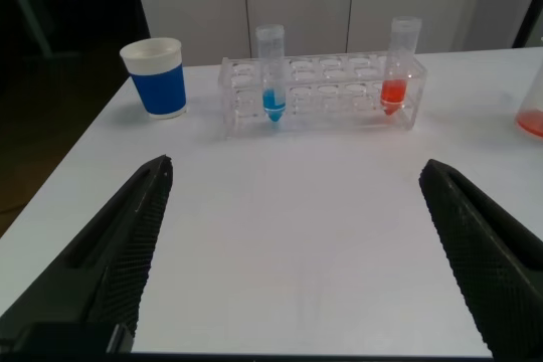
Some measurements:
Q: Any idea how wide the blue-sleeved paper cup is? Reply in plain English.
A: Looks like 6.5 cm.
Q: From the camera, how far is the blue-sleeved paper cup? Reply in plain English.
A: That's 43.8 cm.
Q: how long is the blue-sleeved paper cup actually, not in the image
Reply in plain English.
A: around 10.6 cm
